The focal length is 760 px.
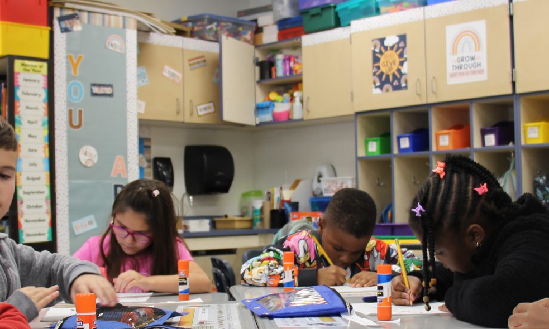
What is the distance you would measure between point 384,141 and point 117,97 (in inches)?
72.9

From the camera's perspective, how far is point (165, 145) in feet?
20.2

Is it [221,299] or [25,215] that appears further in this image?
[25,215]

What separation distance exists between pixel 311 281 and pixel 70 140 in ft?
8.53

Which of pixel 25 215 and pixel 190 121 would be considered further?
pixel 190 121

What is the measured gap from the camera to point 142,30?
218 inches

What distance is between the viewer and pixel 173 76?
18.8ft

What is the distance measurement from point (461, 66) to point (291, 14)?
1.66 metres

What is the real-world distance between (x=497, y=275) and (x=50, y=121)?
3.62m

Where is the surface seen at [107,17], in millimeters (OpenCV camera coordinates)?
(-1100, -967, 5097)

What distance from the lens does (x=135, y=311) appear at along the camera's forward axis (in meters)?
1.71

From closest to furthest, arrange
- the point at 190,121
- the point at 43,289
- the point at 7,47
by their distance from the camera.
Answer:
the point at 43,289
the point at 7,47
the point at 190,121

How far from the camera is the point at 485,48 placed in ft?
15.3

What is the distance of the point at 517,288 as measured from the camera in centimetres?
167

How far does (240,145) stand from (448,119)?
2181mm

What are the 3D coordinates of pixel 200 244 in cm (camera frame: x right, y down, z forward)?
(-55, 59, 559)

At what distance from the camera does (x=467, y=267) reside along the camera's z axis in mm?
1963

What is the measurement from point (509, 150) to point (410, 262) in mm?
2454

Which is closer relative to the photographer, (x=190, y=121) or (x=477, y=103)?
(x=477, y=103)

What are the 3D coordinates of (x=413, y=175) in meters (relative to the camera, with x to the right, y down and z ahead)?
(0.98, 0.08, 5.35)

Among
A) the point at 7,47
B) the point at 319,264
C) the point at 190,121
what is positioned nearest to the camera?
the point at 319,264

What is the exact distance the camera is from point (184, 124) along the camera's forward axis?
20.2 ft

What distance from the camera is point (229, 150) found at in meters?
6.60
